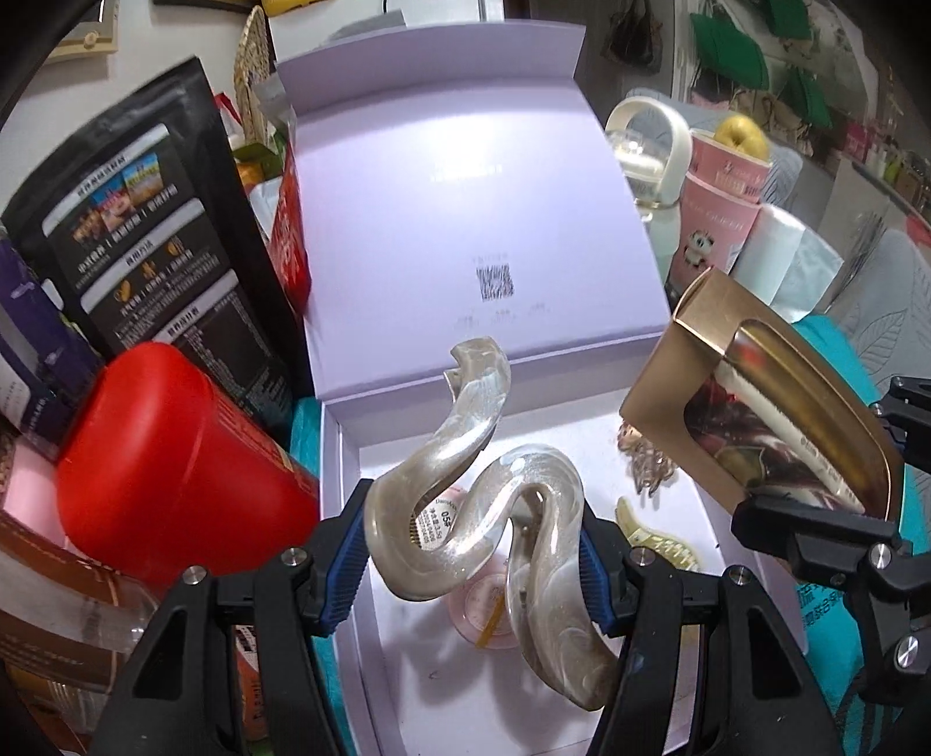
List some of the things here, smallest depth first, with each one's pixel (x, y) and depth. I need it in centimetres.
1. round pink container: [471, 606], 16.1 cm
2. lavender gift box: [458, 183], 19.2 cm
3. clear plastic jar: [643, 161], 19.6 cm
4. round pink container: [716, 225], 23.9 cm

